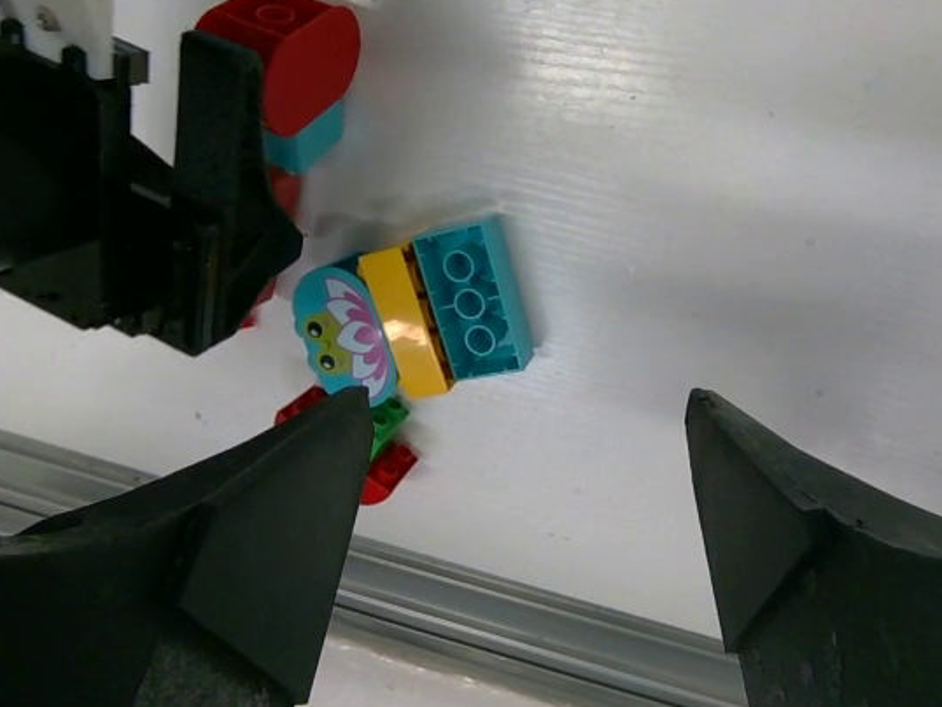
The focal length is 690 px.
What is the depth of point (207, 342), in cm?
23.5
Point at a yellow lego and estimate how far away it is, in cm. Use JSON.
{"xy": [391, 275], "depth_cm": 27.4}
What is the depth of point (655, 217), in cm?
27.5
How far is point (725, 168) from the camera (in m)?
0.263
